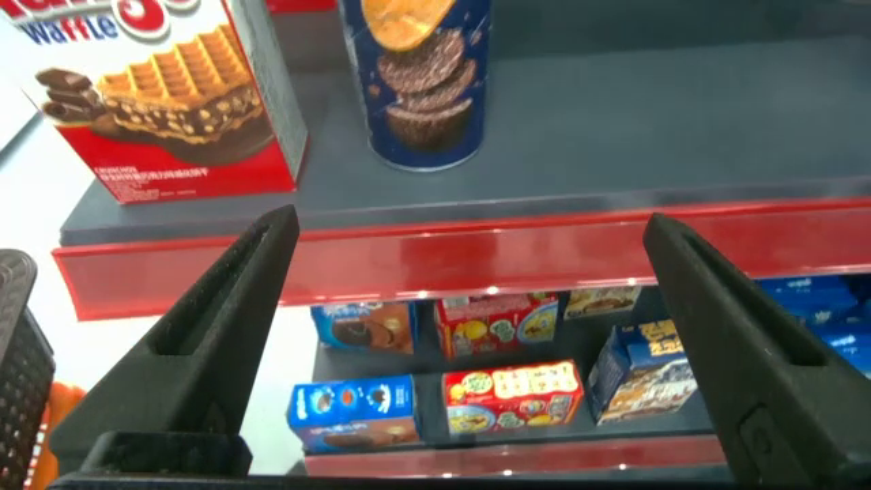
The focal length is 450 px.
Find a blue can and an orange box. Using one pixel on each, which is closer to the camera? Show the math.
Blue can: pixel (418, 40), depth ≈ 18.8 cm
Orange box: pixel (515, 396), depth ≈ 47.5 cm
Depths: 18.8 < 47.5
Closer: blue can
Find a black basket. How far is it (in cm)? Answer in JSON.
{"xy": [25, 349], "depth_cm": 29.1}
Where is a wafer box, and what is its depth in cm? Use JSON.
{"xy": [153, 76], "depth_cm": 18.6}
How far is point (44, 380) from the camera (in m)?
0.31
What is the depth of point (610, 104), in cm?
26.2
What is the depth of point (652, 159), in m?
0.23
